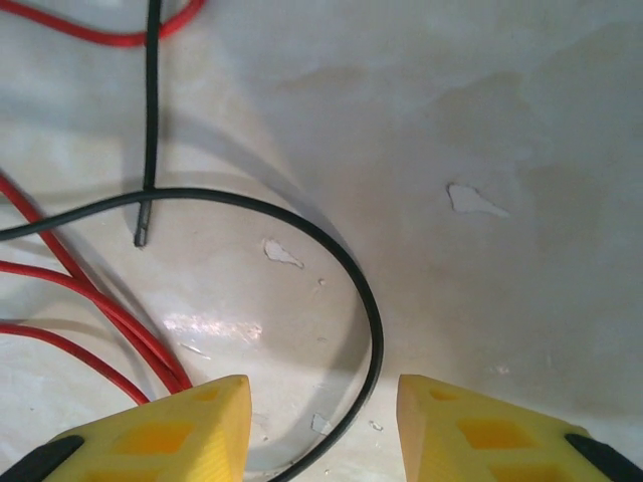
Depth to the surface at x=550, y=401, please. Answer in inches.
Approximately 4 in.
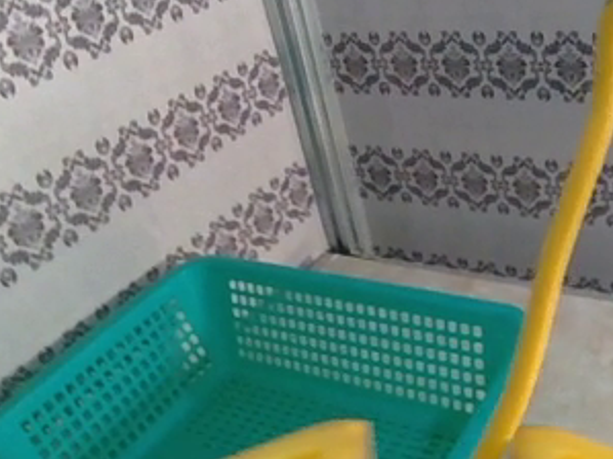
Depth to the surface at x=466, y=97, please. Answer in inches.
Approximately 31 in.
